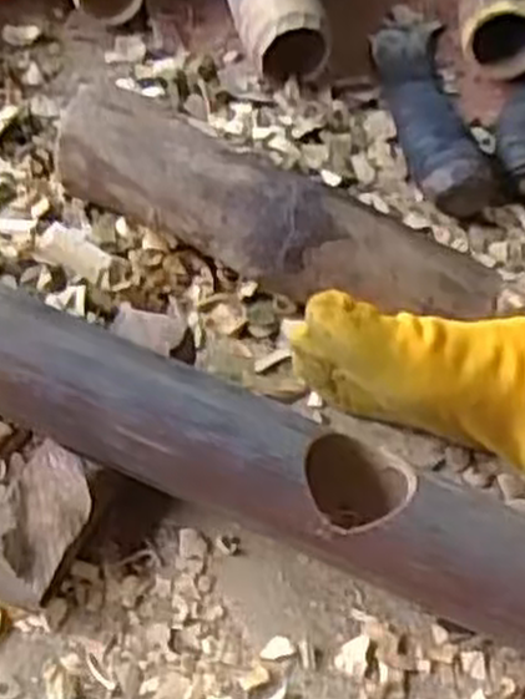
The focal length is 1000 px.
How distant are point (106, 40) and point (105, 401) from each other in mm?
365

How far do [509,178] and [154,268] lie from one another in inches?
9.30

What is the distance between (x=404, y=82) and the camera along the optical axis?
27.93 inches

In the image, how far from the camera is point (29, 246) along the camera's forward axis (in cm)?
56.1

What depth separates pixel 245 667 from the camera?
1.507 ft

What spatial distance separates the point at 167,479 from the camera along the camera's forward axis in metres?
0.45

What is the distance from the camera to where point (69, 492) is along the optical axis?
462 millimetres

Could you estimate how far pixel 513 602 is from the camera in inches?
17.15

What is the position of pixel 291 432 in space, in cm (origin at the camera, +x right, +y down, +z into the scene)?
(1.2, 3.8, 45.0)

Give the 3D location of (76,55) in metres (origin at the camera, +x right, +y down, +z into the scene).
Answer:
(-0.133, -0.208, 0.709)

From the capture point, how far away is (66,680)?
438 mm

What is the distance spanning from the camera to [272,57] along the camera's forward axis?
682 mm

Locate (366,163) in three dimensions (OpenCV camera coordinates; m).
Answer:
(0.065, -0.119, 0.669)

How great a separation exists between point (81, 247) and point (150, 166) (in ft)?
0.20

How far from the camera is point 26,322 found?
0.46m

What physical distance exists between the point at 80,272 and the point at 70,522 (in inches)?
6.30

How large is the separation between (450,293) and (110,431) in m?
0.20

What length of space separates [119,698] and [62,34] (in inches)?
18.85
